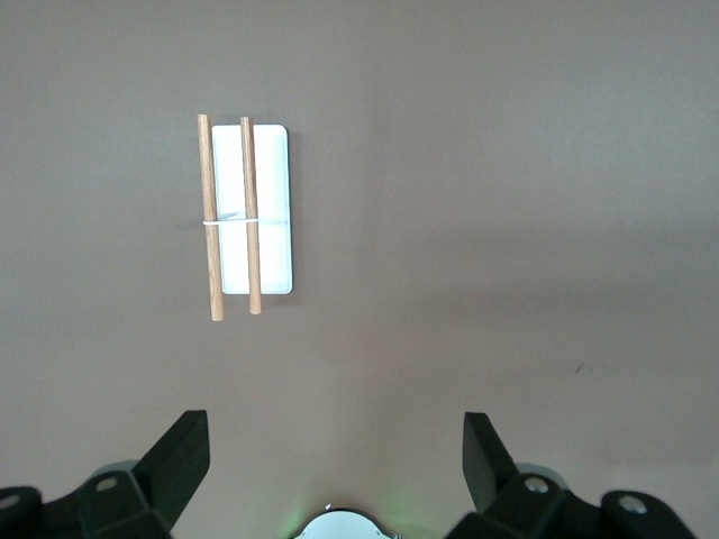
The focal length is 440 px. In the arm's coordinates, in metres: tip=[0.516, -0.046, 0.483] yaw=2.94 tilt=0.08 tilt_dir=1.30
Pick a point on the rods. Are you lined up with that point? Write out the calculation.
Rods: at (209, 215)
Going straight down, the gripper lands at: (358, 262)
Error right in the picture: about -0.178 m
Error up in the picture: about 0.075 m
Picture right, in the arm's axes = (cos(yaw), sin(yaw)) = (cos(2.94), sin(2.94)) = (-0.980, 0.200)
Picture up, in the arm's axes = (-sin(yaw), cos(yaw)) = (-0.200, -0.980)
Move = error right * picture right + error up * picture up = -0.178 * (-0.980, 0.200) + 0.075 * (-0.200, -0.980) = (0.159, -0.109) m
New position = tip + move = (0.516, -0.046) + (0.159, -0.109) = (0.675, -0.155) m
Length of the move = sqrt(0.159^2 + (-0.109)^2) = 0.193 m
Lined up (within 0.02 m)? 0.193 >= 0.02, so no
